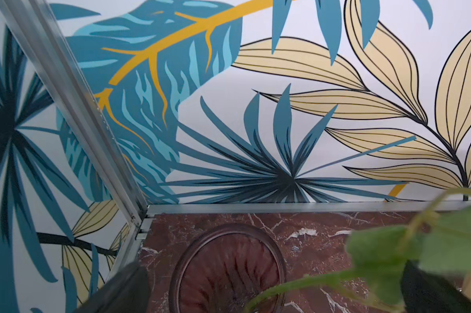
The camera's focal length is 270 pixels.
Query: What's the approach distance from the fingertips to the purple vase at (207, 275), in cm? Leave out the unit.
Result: 9.8
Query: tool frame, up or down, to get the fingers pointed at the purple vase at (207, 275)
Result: down
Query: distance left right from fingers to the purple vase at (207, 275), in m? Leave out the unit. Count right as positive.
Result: -0.063
